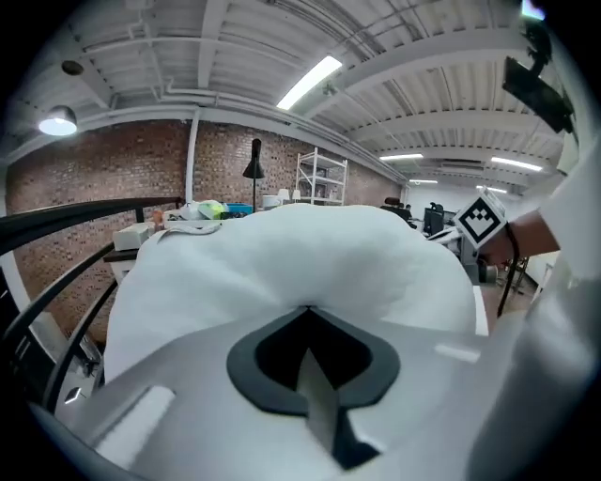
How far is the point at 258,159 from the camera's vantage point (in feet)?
2.334

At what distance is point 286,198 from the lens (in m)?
2.306

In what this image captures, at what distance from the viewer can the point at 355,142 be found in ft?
11.390

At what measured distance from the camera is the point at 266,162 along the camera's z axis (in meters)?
2.680

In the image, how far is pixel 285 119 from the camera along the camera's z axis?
2.329 m

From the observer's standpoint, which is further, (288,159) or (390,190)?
(390,190)

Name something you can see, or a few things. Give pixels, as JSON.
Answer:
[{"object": "shelf rack", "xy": [322, 177]}, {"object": "brick wall", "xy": [123, 169]}]

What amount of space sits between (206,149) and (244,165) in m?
0.772

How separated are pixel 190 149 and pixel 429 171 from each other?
22.704 feet

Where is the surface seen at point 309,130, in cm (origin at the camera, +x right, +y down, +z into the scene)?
(10.4, -246.0, 281.6)

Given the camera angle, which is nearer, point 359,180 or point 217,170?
point 217,170

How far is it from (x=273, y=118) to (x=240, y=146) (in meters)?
0.930

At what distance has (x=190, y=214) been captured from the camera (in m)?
0.548

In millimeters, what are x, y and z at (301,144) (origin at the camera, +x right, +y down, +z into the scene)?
(-70, -2187, 2997)

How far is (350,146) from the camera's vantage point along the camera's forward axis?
3.453 metres

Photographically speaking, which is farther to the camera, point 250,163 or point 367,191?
point 367,191

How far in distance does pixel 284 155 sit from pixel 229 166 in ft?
3.893

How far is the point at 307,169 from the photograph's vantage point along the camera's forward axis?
3.220 metres
